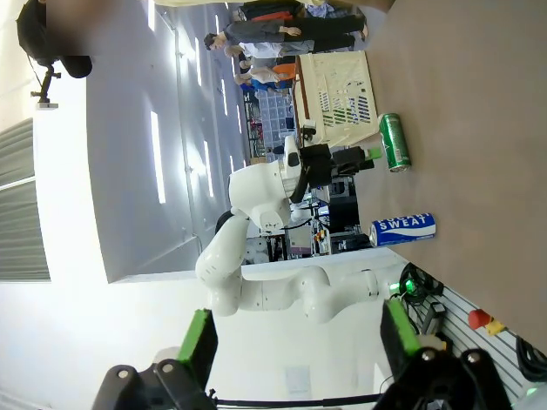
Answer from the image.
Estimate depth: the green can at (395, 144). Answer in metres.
0.634
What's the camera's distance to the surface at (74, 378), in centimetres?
236.5
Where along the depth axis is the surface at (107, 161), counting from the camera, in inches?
99.7
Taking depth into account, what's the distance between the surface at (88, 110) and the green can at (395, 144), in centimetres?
253.4
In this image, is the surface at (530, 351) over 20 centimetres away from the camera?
yes
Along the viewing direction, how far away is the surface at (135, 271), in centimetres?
276.5
